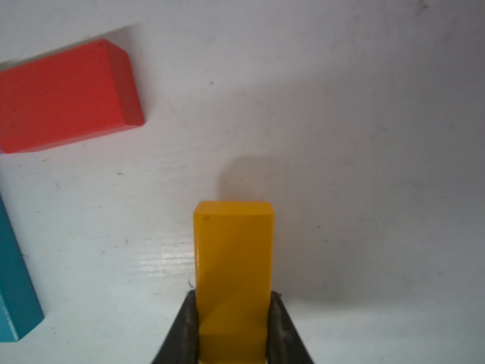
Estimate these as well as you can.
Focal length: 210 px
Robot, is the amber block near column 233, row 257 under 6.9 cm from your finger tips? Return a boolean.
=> true
